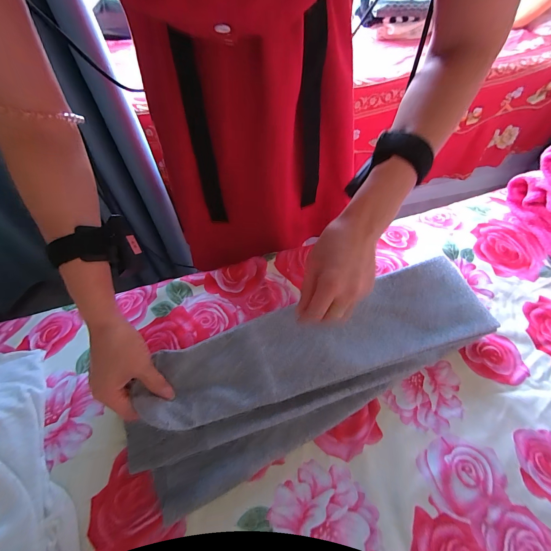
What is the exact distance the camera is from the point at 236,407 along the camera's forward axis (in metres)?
0.31

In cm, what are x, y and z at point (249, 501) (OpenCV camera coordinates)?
(-2.9, 24.6, 29.5)

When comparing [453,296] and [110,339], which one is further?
[453,296]

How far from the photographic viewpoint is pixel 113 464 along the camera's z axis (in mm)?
312

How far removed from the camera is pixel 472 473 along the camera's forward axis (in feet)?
1.03

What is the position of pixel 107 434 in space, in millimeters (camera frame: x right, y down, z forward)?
(-203, 192, 327)

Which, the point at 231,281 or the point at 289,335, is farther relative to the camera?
the point at 231,281

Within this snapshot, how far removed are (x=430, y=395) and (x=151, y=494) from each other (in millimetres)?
360

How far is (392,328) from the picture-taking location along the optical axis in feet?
1.21

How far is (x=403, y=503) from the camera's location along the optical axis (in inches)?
11.78

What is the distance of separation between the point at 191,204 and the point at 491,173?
1.50 meters

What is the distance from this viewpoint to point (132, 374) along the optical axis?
0.28 m

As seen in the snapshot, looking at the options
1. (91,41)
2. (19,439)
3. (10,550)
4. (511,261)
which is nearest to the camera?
(10,550)

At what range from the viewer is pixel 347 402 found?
338mm

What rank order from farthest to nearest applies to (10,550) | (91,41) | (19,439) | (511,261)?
(511,261), (91,41), (19,439), (10,550)

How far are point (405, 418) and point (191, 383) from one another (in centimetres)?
27.1

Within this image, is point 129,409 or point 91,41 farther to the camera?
point 91,41

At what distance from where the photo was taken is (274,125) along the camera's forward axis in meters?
0.39

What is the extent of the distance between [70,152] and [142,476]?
0.36 metres

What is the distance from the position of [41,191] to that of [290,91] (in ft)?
1.04

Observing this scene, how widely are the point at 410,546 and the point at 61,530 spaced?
1.162ft

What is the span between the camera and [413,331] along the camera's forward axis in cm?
36.4

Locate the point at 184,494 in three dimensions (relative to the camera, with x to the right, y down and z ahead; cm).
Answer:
(-9.7, 23.4, 28.9)
